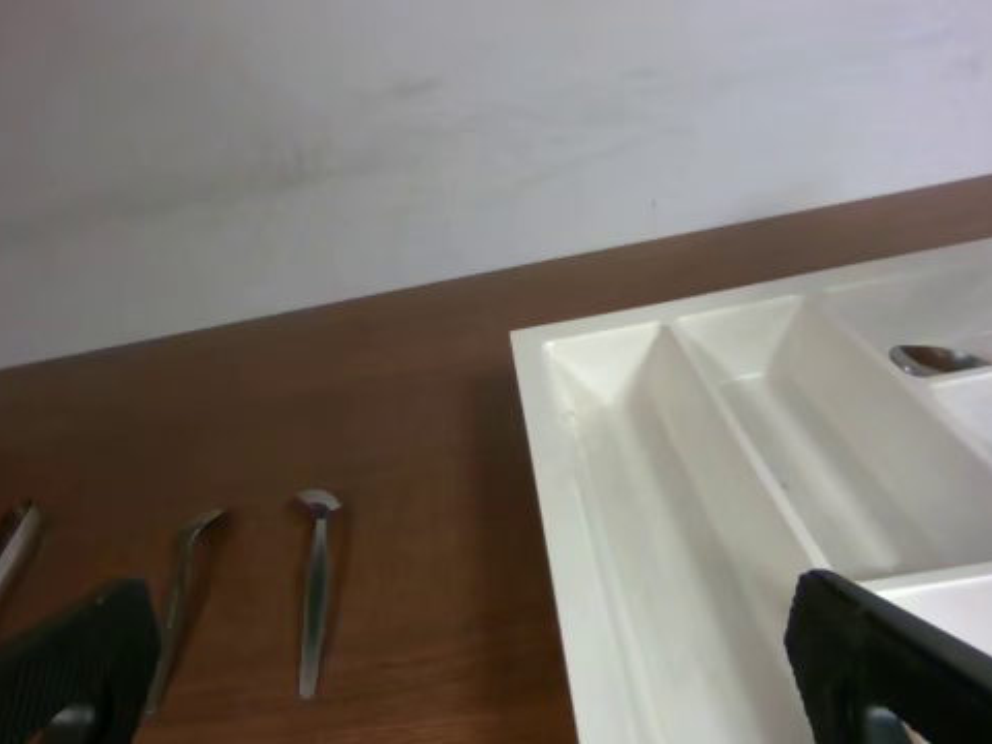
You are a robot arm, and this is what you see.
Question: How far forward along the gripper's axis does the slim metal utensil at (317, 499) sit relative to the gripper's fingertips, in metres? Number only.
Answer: 0.248

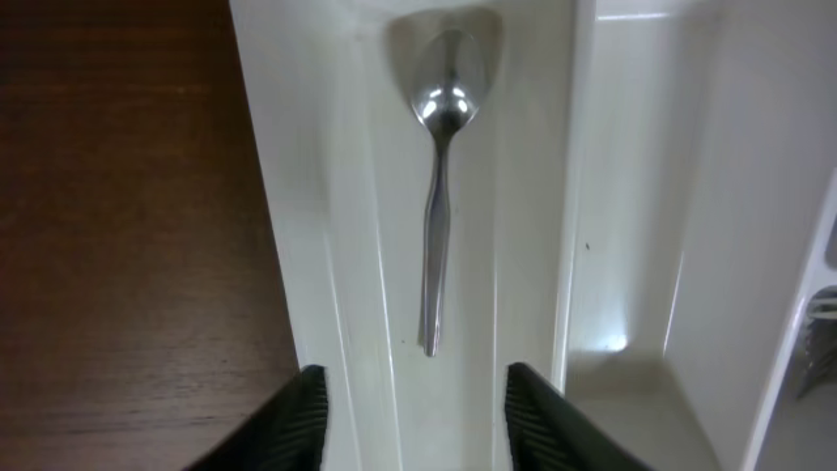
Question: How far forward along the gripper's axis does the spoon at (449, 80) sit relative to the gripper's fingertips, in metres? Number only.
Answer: 0.084

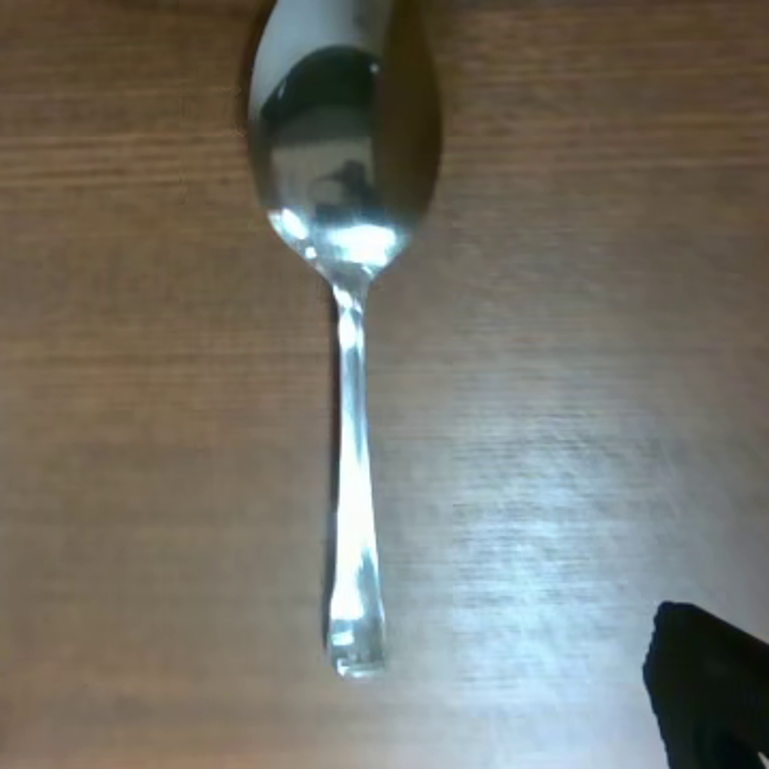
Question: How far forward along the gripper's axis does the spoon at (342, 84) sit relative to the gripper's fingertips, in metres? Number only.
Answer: 0.088

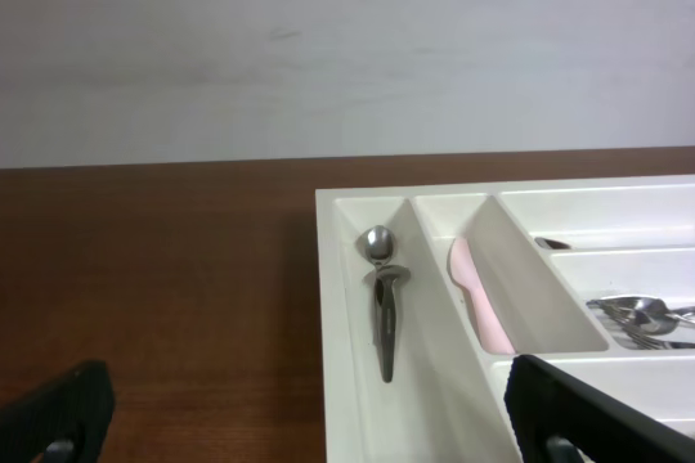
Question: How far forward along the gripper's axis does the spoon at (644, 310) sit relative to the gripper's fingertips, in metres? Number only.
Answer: 0.187

